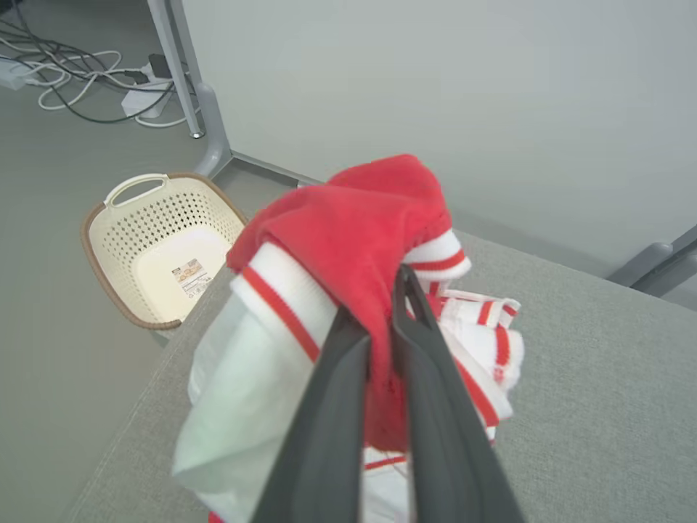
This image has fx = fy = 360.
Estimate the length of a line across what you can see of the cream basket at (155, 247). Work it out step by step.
True size: about 27.2 cm
Opposite edges: (108, 295), (216, 187)
Size in pixels = sqrt((216 - 108)^2 + (295 - 187)^2) = 153 px
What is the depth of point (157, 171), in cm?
92.1
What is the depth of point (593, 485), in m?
0.29
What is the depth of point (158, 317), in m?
0.66
